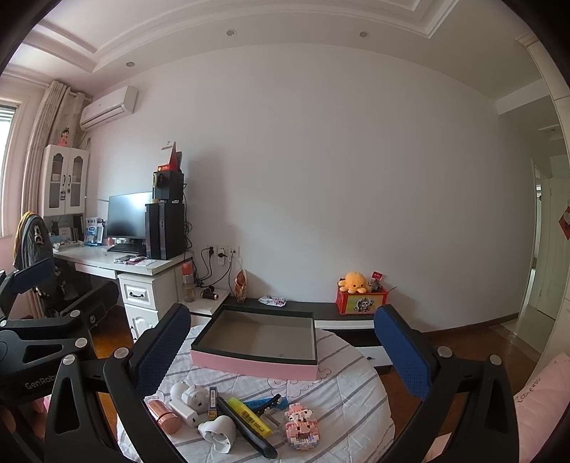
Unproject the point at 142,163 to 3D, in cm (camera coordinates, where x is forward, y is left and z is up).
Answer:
(157.5, 122.4, 71.1)

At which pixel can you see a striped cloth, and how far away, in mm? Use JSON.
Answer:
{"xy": [341, 395], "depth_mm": 353}

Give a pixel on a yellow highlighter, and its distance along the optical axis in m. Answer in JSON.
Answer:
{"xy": [249, 417], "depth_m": 0.275}

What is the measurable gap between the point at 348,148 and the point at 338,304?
1.138 m

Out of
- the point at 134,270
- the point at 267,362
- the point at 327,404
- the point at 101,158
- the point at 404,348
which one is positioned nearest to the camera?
the point at 404,348

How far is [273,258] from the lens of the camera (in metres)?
1.582

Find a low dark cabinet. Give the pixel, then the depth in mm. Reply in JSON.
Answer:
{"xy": [320, 310], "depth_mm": 1463}

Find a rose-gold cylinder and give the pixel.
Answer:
(163, 417)

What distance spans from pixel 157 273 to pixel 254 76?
1.673 meters

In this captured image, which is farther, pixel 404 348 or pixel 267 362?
pixel 267 362

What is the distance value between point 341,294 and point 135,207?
167.8 cm

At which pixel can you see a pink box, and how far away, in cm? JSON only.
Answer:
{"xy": [255, 365], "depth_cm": 41.4}

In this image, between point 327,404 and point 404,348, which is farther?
point 327,404

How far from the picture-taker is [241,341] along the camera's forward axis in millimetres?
549

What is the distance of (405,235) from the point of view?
149.1 centimetres

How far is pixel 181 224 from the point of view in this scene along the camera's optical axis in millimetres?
1468

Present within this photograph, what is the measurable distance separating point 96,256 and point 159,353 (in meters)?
1.763

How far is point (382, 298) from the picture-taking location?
4.407 ft

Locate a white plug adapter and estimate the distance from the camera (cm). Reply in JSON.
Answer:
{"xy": [185, 412], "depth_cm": 25.4}

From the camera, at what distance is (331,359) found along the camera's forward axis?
1.570ft

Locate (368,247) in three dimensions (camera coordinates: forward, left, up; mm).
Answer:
(1524, -640, -26)

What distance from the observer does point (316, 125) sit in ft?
4.738

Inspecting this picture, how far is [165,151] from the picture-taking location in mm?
1294
